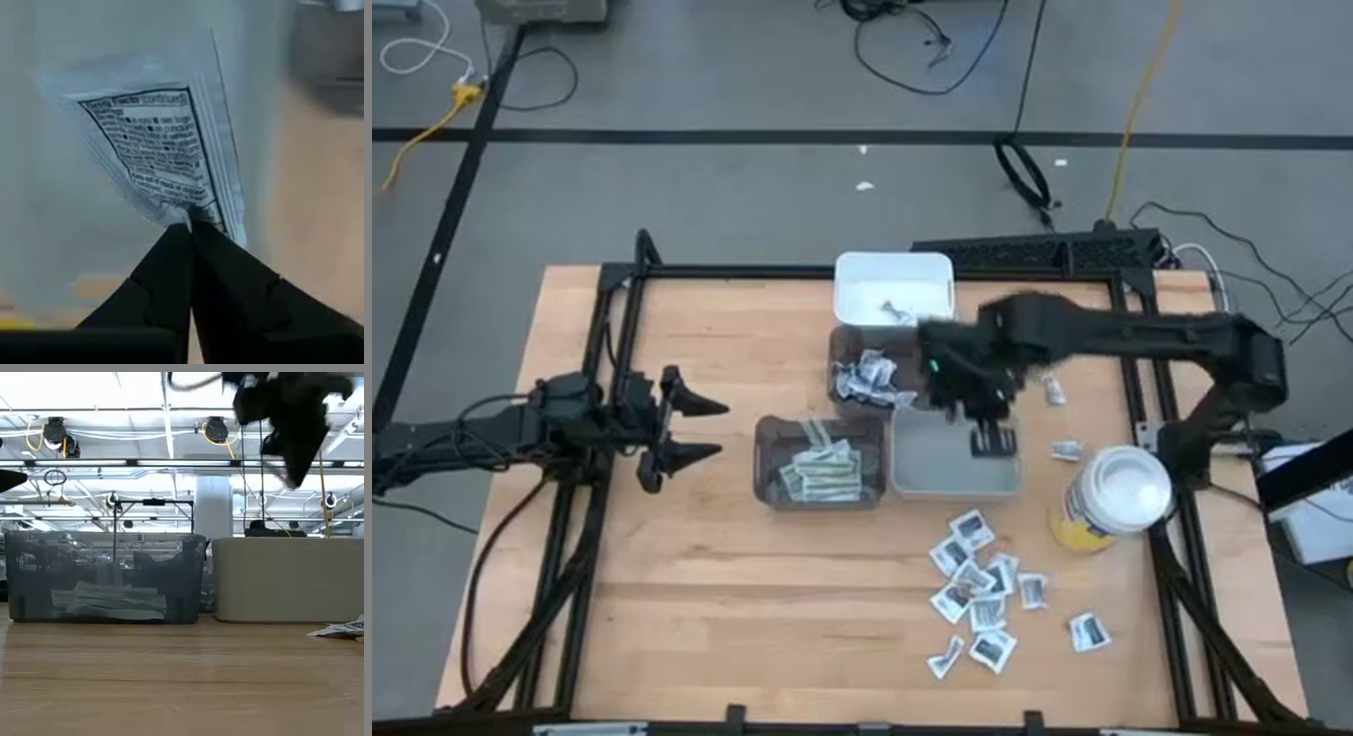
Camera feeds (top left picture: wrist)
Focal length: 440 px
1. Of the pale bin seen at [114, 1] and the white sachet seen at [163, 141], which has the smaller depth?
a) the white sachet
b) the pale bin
a) the white sachet
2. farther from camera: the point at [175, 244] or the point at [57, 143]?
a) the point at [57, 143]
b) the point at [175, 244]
a) the point at [57, 143]
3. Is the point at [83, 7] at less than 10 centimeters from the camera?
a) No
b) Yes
a) No
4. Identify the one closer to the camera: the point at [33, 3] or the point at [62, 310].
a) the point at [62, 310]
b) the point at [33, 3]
b) the point at [33, 3]
